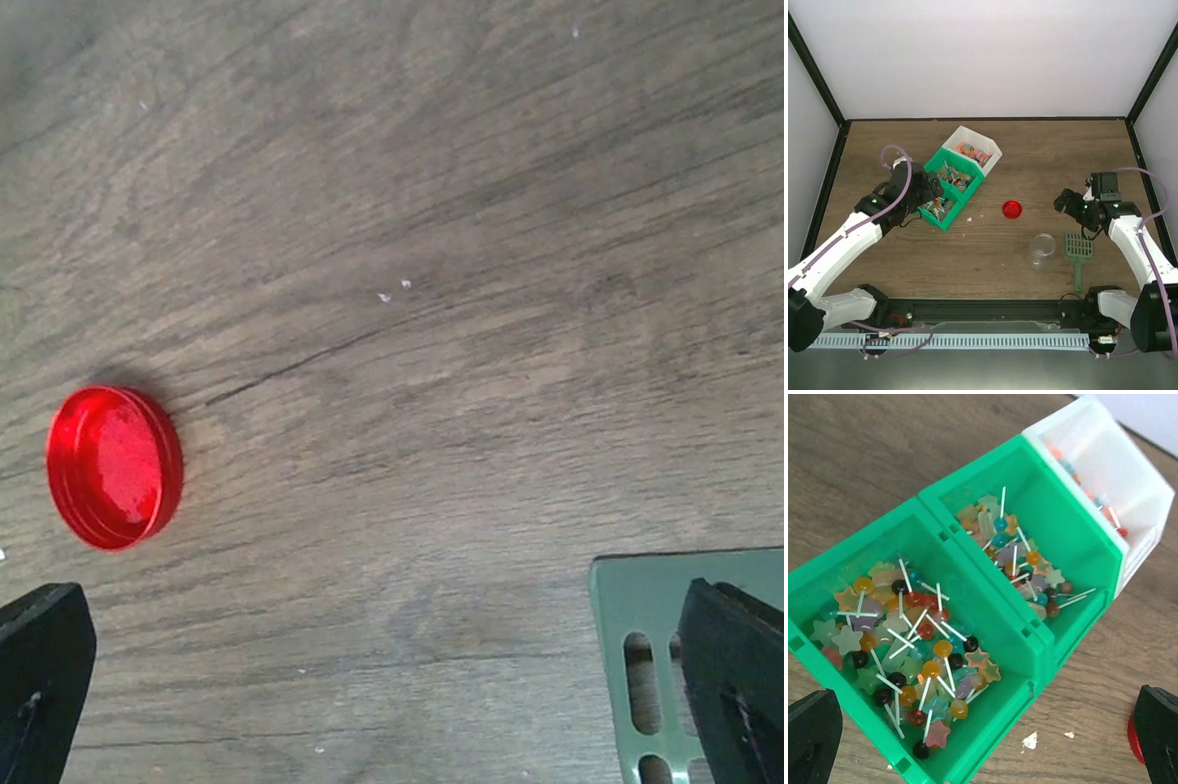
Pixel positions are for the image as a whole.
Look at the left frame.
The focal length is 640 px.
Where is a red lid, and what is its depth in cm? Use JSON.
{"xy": [113, 466], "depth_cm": 25.8}
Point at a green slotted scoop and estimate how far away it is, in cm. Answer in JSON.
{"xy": [650, 595], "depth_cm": 16.8}
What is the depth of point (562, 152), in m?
0.174
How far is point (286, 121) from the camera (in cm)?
21.4
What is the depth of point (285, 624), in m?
0.225
